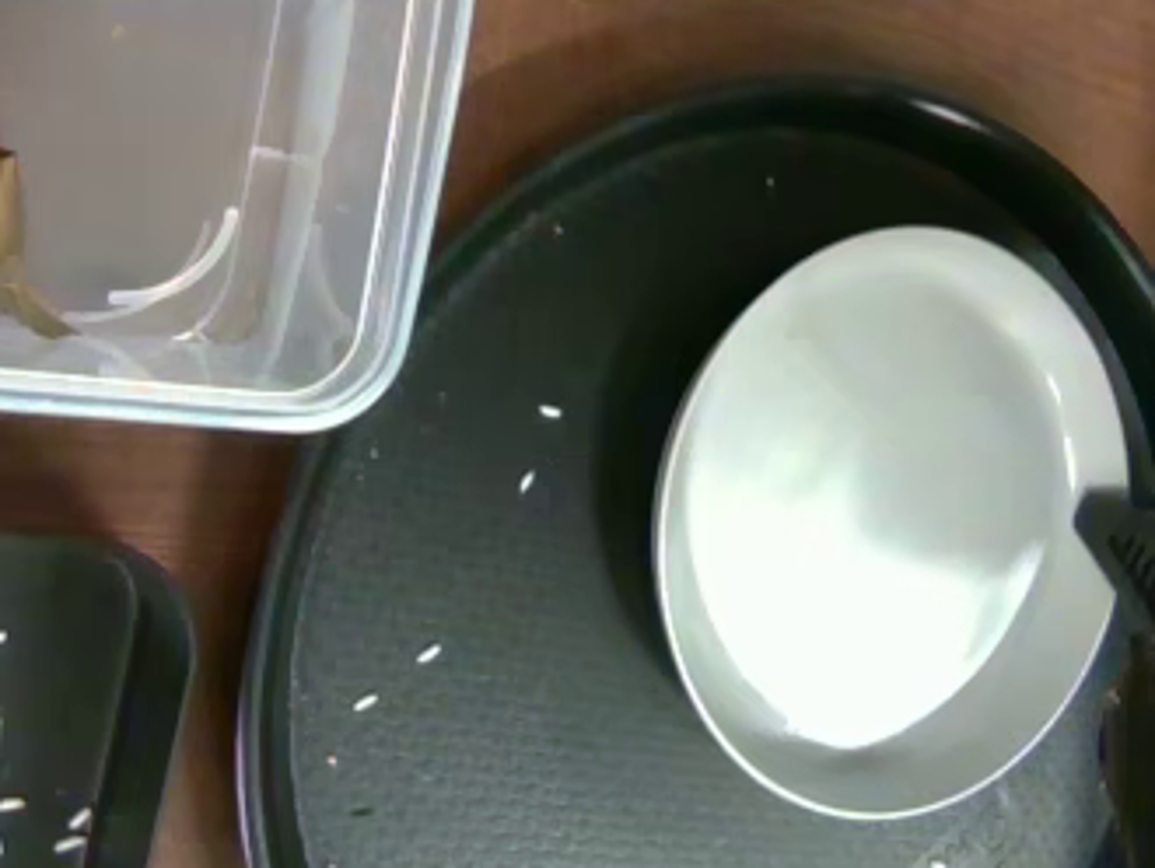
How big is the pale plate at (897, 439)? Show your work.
Physical span ≈ 18.6 cm
Edge pixels: (852, 818), (923, 230)
Span in pixels = √((923 − 852)² + (818 − 230)²) = 592 px
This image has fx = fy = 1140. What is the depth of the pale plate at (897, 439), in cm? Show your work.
Distance = focal length × physical span / span in pixels = 1140 × 18.6 / 592 = 35.8 cm
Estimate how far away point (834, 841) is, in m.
0.37
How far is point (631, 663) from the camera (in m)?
0.34
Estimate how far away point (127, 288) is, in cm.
28.3
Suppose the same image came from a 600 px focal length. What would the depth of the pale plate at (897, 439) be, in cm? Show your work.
Distance = focal length × physical span / span in pixels = 600 × 18.6 / 592 = 18.9 cm
